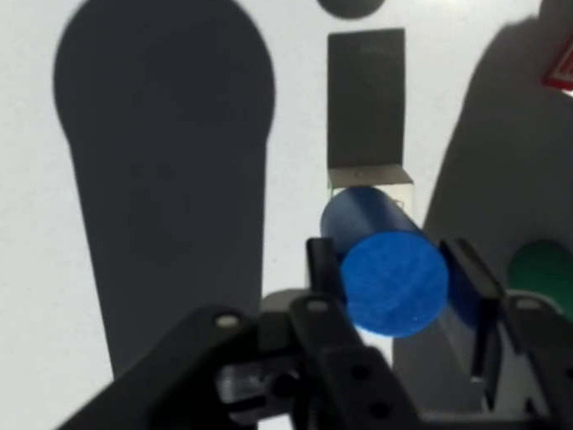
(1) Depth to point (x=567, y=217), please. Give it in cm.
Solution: 26.2 cm
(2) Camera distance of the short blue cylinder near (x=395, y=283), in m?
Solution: 0.156 m
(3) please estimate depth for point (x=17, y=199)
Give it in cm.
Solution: 25.6 cm
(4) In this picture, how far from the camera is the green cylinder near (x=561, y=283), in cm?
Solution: 23.3 cm
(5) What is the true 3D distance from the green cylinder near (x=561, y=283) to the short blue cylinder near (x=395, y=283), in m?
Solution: 0.109 m
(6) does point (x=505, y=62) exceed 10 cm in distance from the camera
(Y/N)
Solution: Y
